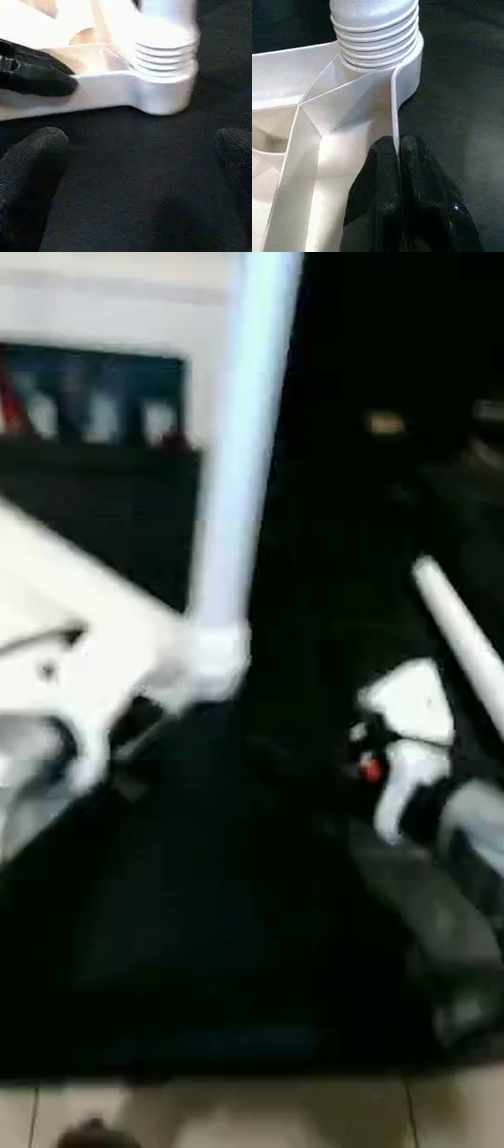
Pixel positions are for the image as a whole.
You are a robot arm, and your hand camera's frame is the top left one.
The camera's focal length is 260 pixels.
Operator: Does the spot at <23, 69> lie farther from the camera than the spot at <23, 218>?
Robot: yes
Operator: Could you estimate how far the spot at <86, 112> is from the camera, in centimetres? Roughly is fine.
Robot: Approximately 25cm.
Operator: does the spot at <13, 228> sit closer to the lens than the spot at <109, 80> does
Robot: yes
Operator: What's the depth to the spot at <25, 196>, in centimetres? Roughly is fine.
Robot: Close to 8cm.
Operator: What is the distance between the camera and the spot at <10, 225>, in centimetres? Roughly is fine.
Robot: About 7cm from the camera.
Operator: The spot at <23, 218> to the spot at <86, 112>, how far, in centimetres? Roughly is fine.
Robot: That's roughly 18cm.
